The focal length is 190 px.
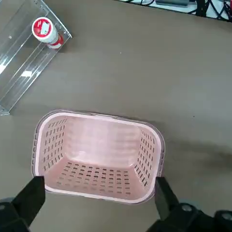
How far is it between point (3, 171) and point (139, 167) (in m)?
0.443

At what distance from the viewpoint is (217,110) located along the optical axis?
600 mm

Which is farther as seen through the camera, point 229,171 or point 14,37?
point 229,171

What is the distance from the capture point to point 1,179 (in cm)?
60.6

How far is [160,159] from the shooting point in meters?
0.429

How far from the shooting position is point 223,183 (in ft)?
2.048

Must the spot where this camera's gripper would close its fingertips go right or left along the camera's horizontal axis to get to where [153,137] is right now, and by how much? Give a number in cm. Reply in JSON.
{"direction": "right", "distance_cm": 10.1}

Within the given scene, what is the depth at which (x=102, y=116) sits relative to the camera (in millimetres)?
428

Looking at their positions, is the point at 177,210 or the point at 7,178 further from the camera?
the point at 7,178

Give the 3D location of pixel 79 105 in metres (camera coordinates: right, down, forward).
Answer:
(-0.116, -0.033, 0.589)

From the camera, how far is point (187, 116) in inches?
23.62

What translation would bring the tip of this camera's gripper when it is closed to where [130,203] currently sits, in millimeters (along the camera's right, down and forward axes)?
(47, 154, 285)

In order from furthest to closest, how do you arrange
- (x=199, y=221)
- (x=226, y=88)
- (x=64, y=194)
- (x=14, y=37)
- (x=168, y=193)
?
(x=226, y=88)
(x=14, y=37)
(x=64, y=194)
(x=168, y=193)
(x=199, y=221)

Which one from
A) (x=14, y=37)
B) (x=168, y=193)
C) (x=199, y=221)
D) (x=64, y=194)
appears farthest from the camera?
(x=14, y=37)

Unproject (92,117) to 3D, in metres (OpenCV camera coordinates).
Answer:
(-0.052, 0.003, 0.424)

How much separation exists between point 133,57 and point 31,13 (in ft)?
1.084

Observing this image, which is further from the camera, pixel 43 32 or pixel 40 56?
pixel 40 56

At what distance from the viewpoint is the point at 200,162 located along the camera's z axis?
0.615 metres

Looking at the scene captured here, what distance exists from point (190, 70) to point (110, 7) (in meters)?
0.308

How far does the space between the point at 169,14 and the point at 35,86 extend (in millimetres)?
464

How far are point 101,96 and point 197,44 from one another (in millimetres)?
335

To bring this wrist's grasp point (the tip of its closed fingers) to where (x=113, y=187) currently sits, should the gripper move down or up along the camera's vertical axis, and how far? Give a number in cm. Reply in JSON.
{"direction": "down", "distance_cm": 13.6}

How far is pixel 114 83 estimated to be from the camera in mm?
585

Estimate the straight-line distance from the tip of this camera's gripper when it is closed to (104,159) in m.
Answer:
0.456

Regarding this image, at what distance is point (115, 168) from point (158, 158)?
0.673 ft

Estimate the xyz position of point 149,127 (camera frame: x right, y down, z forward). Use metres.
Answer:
(0.075, 0.027, 0.424)

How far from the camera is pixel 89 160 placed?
1.970 feet
